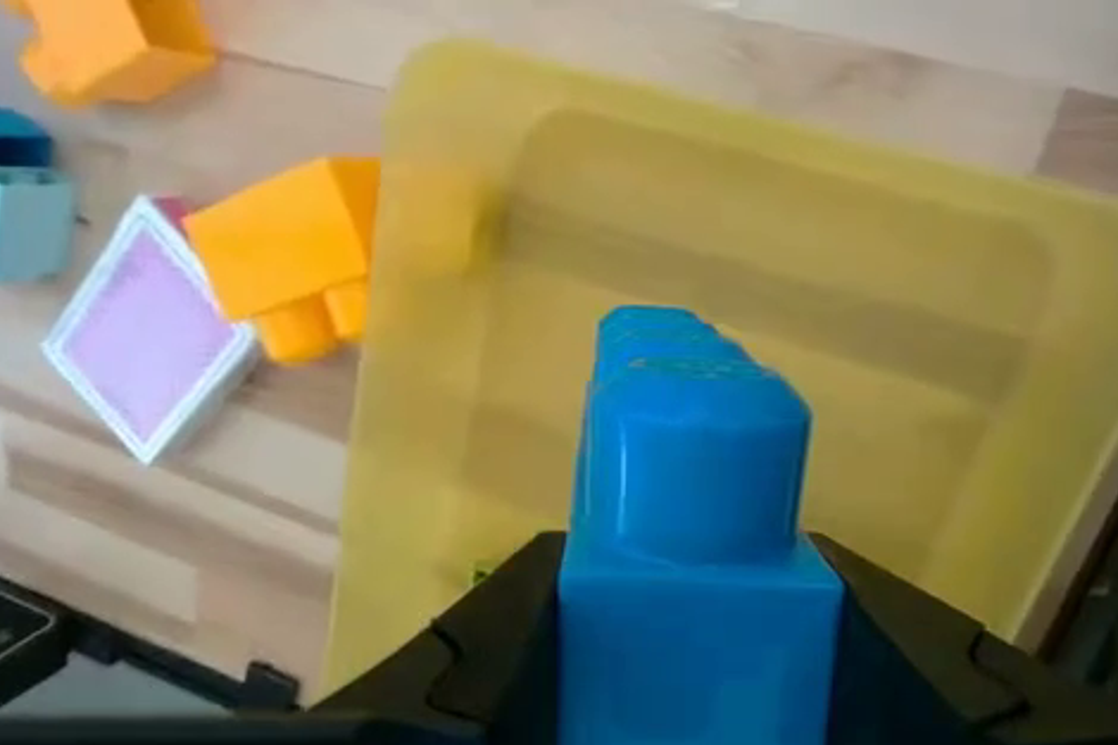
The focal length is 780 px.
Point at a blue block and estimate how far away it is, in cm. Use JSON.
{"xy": [695, 591], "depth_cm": 8.2}
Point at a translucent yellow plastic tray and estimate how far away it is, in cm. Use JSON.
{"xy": [959, 298], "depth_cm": 22.9}
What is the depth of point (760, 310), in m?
0.247
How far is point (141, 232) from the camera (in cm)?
28.2
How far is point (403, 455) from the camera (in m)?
0.283
